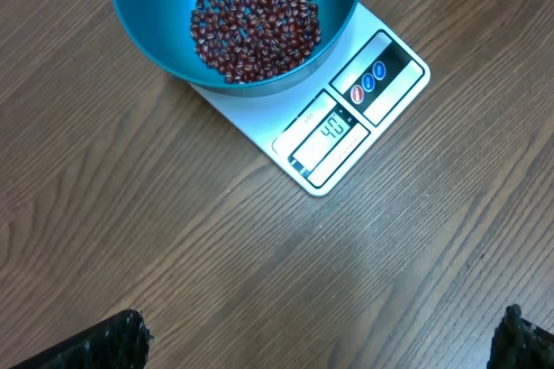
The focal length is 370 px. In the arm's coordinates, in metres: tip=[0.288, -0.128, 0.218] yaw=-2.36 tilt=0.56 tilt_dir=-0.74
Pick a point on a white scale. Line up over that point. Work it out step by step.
White scale: at (315, 125)
Spot straight below the gripper: (330, 268)
Offset right in the image ≈ -0.015 m
Offset up in the image ≈ 0.122 m
Image right, in the arm's axes = (cos(yaw), sin(yaw)) = (cos(-2.36), sin(-2.36)) = (-0.710, -0.704)
Image up, in the arm's axes = (-sin(yaw), cos(yaw)) = (0.704, -0.710)
Move = offset right × image right + offset up × image up = -0.015 × (-0.710, -0.704) + 0.122 × (0.704, -0.710) = (0.097, -0.076) m
Goal = tip + move = (0.288, -0.128) + (0.097, -0.076) = (0.385, -0.204) m
Length of the move = √(0.097² + (-0.076)²) = 0.123 m
Lined up already (within 0.02 m)? 0.123 ≥ 0.02, so no
